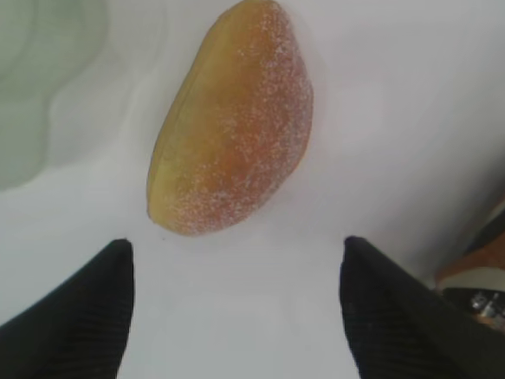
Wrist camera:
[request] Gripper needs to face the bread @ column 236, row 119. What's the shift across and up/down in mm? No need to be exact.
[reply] right by 1 / up by 25
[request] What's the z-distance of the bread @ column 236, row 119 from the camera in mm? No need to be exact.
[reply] 174
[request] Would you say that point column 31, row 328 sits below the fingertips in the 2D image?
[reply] yes
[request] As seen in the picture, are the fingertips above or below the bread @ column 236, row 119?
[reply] below
